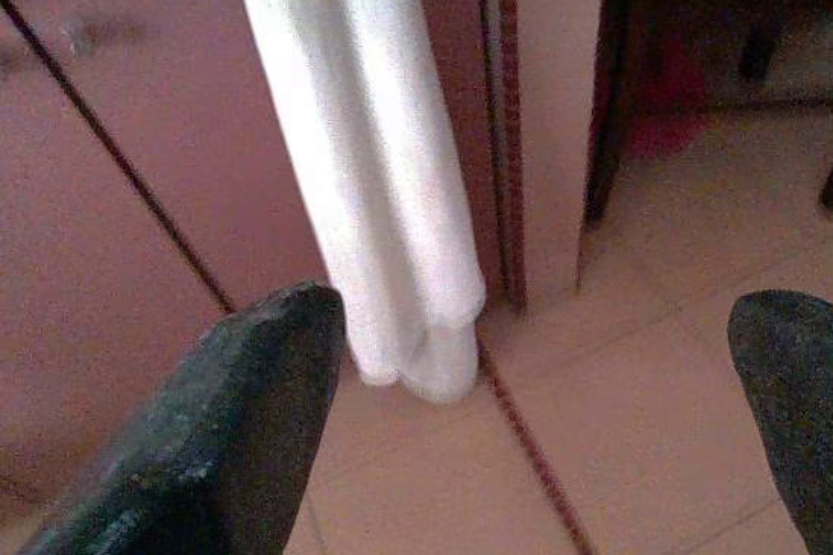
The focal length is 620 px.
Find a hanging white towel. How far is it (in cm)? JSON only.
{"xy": [357, 140], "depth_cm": 46.9}
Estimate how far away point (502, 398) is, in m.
0.847
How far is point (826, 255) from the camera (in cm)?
89.7
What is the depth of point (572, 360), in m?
0.861
